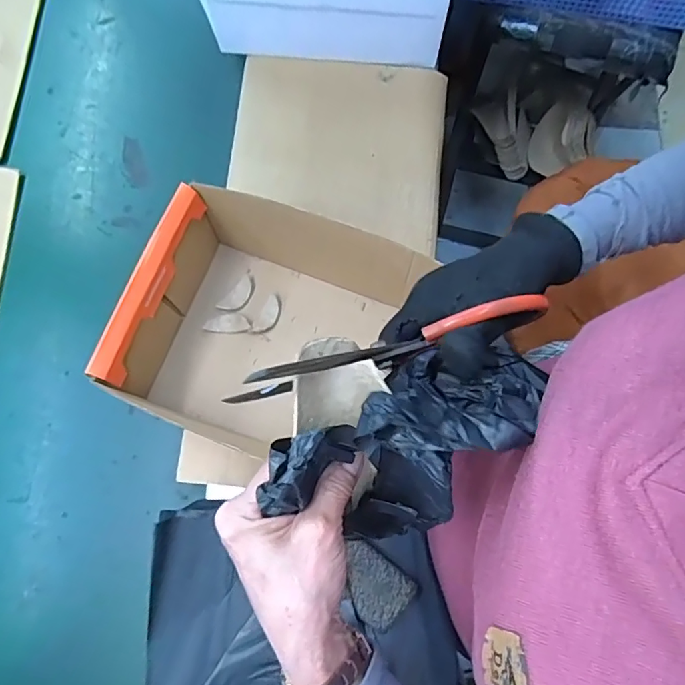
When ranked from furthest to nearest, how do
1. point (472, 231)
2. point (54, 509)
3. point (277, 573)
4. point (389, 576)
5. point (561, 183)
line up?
point (472, 231) > point (561, 183) > point (54, 509) > point (389, 576) > point (277, 573)

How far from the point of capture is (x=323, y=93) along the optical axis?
62.4cm

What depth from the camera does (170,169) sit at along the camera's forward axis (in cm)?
65.9

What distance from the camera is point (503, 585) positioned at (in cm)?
21.0

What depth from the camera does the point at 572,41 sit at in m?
0.774

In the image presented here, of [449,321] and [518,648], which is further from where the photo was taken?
[449,321]

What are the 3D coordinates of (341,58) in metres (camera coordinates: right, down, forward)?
(0.004, -0.339, 0.647)

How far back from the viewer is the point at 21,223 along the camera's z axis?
0.639 meters

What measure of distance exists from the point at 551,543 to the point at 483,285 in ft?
0.523

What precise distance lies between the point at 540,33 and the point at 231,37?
462mm

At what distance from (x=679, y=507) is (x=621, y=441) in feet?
0.107

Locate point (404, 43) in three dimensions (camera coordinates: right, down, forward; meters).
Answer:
(0.078, -0.345, 0.620)

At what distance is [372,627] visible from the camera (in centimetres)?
39.1

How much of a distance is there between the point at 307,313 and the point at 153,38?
1.414 ft

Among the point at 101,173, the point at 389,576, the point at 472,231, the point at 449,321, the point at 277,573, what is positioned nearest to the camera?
the point at 277,573

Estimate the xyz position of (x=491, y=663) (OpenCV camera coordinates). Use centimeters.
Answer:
(6.4, 13.8, 19.8)

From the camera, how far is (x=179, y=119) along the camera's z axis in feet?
2.235

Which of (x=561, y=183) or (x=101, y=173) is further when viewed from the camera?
(x=561, y=183)

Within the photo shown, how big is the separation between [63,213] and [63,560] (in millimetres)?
393

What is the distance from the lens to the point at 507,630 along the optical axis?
19.5 cm

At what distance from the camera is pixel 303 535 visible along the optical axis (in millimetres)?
251

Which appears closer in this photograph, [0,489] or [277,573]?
[277,573]

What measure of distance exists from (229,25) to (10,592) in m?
0.656
